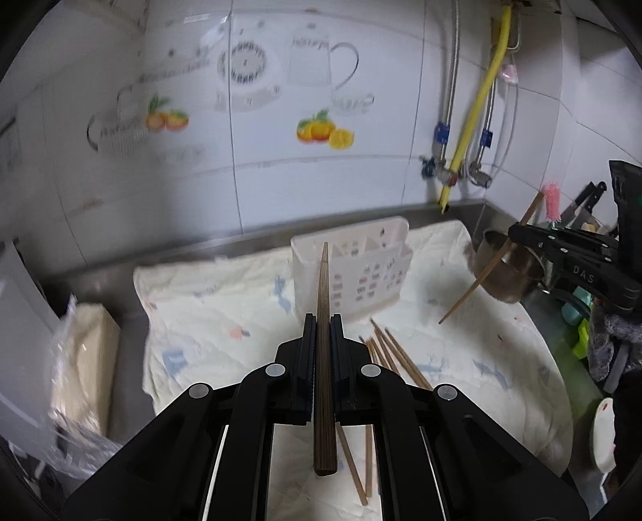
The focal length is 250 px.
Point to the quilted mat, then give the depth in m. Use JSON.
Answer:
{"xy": [225, 317], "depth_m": 0.392}

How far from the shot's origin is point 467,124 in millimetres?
397

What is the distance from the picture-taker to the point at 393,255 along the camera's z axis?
0.345 m

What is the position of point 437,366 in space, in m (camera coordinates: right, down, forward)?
(0.183, 0.167, 0.334)

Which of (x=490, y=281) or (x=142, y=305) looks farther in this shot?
(x=490, y=281)

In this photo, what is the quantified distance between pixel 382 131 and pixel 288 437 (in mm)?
497

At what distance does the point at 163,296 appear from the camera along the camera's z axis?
14.44 inches

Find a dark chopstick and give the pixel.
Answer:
(323, 361)

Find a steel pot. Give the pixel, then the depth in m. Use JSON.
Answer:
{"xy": [506, 269], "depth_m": 0.394}

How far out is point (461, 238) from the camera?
580 millimetres

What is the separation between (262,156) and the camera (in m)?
0.350

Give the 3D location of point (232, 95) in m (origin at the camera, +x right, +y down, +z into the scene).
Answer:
(-0.125, -0.230, 0.275)

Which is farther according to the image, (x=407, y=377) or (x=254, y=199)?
(x=254, y=199)

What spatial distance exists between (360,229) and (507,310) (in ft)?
1.244

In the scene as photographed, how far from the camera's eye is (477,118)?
36.8 centimetres

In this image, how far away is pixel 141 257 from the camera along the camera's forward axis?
1.119 feet

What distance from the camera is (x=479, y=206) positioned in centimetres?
58.4

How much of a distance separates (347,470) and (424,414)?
0.262m

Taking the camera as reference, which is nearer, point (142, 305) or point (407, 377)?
point (407, 377)

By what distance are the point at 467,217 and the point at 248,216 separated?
0.552 metres

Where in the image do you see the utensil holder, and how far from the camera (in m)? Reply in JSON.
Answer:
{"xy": [358, 273], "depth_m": 0.336}
